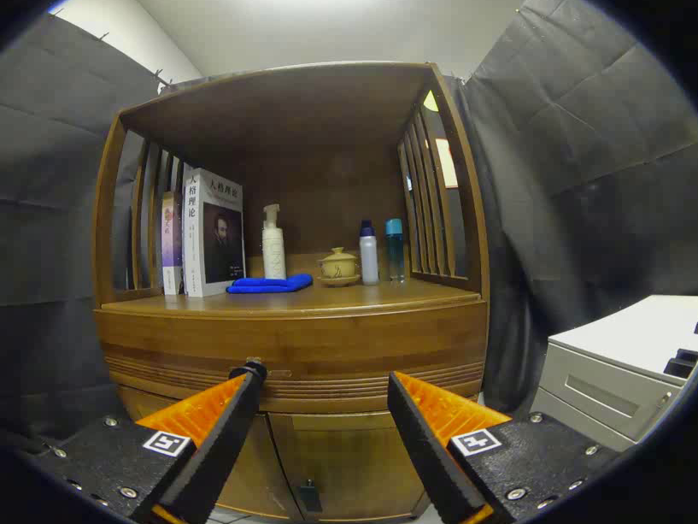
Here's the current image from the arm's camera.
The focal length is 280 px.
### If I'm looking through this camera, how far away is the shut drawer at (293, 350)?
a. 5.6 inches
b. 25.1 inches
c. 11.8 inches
c. 11.8 inches

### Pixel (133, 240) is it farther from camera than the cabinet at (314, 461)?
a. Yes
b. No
a. Yes

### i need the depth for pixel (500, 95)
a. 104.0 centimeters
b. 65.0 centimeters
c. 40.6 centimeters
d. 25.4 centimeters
a. 104.0 centimeters

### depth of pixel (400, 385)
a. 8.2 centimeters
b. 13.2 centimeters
b. 13.2 centimeters

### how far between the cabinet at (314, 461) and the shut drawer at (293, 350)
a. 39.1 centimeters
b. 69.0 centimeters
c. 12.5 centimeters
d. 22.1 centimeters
d. 22.1 centimeters

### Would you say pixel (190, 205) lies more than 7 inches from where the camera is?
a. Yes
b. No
a. Yes

